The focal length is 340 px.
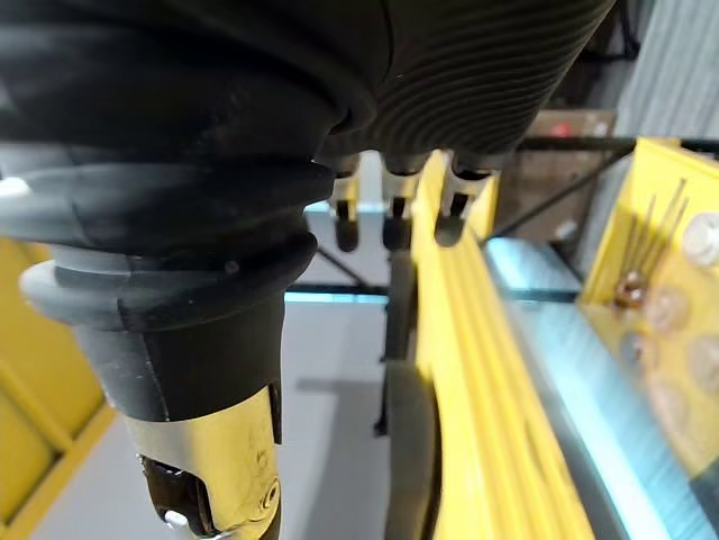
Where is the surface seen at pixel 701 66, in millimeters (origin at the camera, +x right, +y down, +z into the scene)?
(804, -496, 759)

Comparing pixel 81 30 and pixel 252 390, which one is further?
pixel 252 390

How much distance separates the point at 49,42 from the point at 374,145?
0.07 m

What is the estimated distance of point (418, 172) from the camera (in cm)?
13.3

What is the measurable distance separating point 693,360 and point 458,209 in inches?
28.35

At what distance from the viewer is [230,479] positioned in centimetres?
8.3

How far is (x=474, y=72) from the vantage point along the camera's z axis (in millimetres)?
66

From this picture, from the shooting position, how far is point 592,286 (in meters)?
0.86

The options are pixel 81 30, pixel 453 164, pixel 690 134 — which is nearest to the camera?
pixel 81 30

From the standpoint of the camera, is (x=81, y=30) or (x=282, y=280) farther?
(x=282, y=280)

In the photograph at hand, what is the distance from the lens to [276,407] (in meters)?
0.09

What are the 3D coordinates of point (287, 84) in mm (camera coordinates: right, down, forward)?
(-10, -29, 51)

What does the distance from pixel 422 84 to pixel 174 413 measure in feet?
0.28

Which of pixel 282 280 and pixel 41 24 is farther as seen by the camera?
pixel 282 280

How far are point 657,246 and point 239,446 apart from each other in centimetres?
88.1

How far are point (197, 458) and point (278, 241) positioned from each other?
0.05 metres

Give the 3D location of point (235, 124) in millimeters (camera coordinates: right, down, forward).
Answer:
(-17, -23, 49)

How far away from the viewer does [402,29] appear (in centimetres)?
5.7

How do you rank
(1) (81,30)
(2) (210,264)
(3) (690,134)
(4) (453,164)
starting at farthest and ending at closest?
(3) (690,134), (4) (453,164), (2) (210,264), (1) (81,30)

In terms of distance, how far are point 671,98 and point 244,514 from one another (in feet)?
4.11

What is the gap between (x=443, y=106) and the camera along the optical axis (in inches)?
2.96

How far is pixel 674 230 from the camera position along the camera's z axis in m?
0.64

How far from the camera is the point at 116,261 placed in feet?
0.18
